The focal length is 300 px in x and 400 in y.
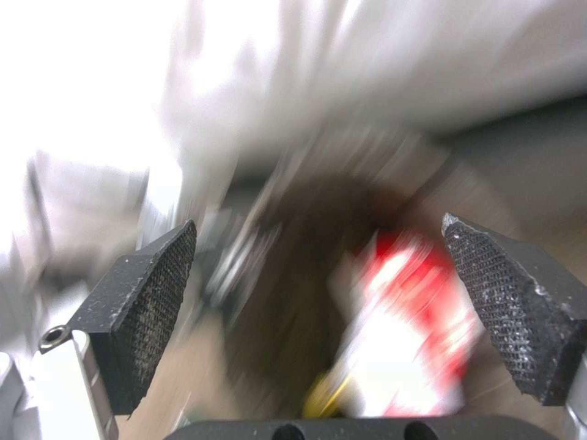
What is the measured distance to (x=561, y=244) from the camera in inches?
12.28

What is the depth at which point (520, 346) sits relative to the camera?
3.39 inches

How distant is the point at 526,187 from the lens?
13.65 inches

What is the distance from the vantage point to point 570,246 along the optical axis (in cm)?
30.8

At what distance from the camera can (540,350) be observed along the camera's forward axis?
79 mm

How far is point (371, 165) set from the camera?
0.339 meters

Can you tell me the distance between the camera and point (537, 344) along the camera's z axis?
8.0 cm

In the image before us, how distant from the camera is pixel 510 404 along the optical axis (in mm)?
278
